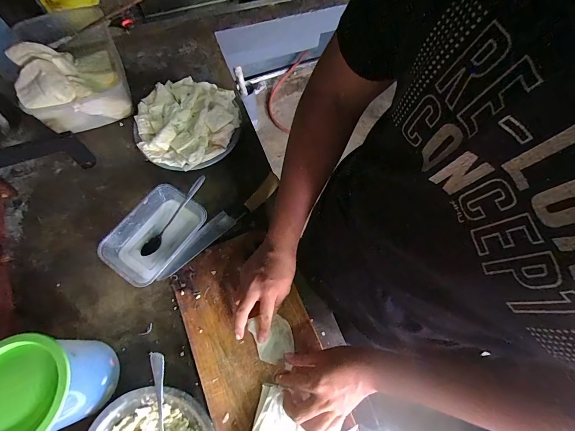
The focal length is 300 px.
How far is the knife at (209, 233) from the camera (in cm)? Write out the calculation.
Edge pixels: (156, 278), (278, 181)
Physical span parallel to the image plane ≈ 28.9 cm
Span in pixels = √((278 − 156)² + (278 − 181)²) = 156 px
Distance from the camera = focal length × physical span ÷ span in pixels = 300 × 28.9 ÷ 156 = 55.6 cm
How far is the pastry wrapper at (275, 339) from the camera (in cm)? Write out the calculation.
Edge pixels: (256, 317), (275, 364)
Physical span parallel to the image plane ≈ 8.2 cm
Span in pixels = √((275 − 256)² + (364 − 317)²) = 51 px
Distance from the camera = focal length × physical span ÷ span in pixels = 300 × 8.2 ÷ 51 = 48.2 cm
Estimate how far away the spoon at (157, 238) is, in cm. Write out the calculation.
Edge pixels: (205, 178), (142, 256)
Physical span parallel to the image plane ≈ 18.5 cm
Span in pixels = √((205 − 142)² + (256 − 178)²) = 100 px
Distance from the camera = focal length × physical span ÷ span in pixels = 300 × 18.5 ÷ 100 = 55.5 cm
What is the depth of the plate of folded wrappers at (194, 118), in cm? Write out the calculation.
Edge pixels: (134, 120), (241, 120)
Physical span parallel to the image plane ≈ 22.2 cm
Span in pixels = 241 − 134 = 107 px
Distance from the camera = focal length × physical span ÷ span in pixels = 300 × 22.2 ÷ 107 = 62.2 cm
